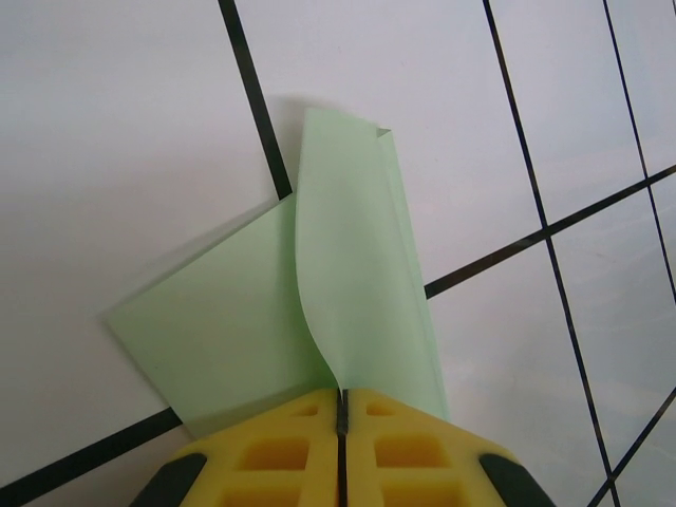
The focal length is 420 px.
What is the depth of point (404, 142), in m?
0.118
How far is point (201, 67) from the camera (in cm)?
8.8
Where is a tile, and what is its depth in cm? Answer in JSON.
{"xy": [514, 393], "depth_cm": 13.4}
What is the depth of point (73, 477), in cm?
6.9
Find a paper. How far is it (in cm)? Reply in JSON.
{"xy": [226, 337], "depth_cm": 8.5}
